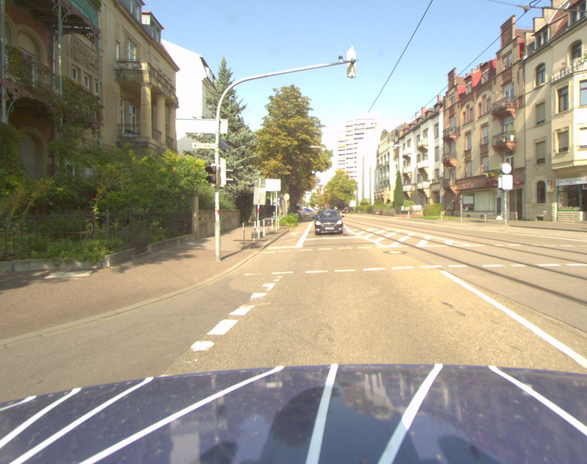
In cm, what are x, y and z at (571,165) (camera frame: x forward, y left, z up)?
(1997, -2068, 485)

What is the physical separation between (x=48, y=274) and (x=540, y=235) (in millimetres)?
22758

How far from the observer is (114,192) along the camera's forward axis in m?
13.5

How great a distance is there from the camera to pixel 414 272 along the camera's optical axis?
7.44m

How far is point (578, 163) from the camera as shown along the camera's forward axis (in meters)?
19.5

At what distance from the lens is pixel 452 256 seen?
31.1 ft

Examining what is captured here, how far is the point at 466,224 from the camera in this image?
26954 millimetres

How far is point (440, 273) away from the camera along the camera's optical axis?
23.5 ft

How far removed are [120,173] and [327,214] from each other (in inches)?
423

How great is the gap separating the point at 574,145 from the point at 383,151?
54.8 metres

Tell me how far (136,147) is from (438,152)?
134ft

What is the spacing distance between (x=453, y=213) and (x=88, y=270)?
42312mm

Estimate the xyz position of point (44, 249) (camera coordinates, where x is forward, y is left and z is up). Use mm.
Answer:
(8570, 6019, -371)

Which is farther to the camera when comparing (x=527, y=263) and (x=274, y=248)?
(x=274, y=248)

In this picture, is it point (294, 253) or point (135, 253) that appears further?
point (294, 253)

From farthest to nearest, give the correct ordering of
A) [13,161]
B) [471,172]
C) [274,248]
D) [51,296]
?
[471,172] > [274,248] > [13,161] > [51,296]

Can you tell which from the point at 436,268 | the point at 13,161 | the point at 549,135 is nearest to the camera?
the point at 436,268

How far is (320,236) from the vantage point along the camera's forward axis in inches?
707

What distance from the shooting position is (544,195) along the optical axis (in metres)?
25.1

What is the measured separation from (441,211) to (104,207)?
135 feet

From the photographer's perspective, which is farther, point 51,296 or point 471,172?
point 471,172

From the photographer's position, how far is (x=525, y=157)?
84.9 feet

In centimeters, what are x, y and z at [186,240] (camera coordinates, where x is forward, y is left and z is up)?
(1366, 432, -30)
